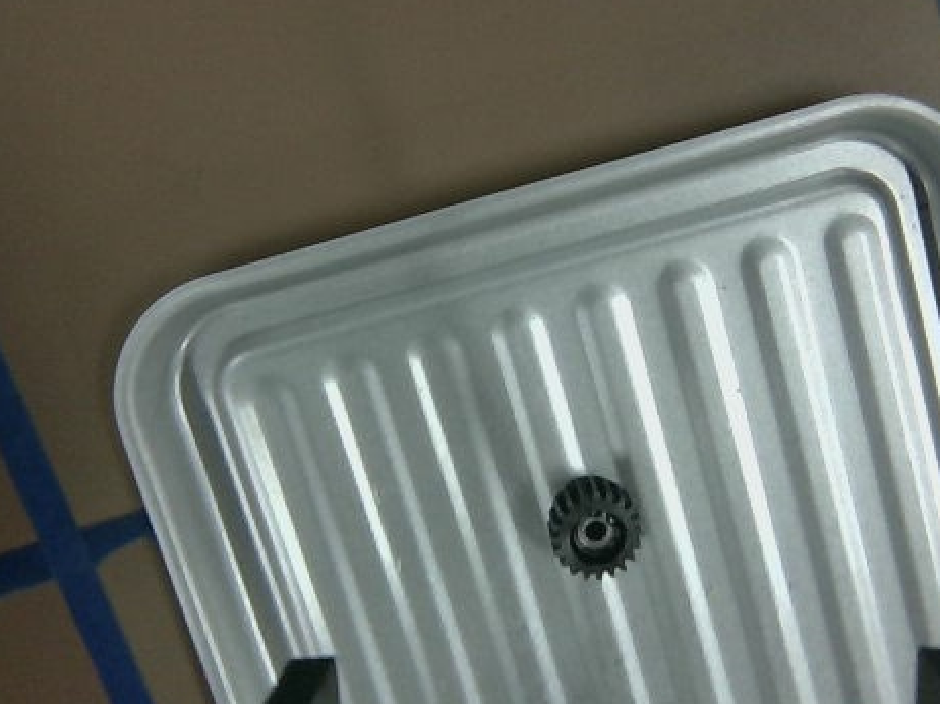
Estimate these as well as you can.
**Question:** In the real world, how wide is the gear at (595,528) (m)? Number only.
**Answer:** 0.021

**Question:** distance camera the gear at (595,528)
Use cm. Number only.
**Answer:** 21.9

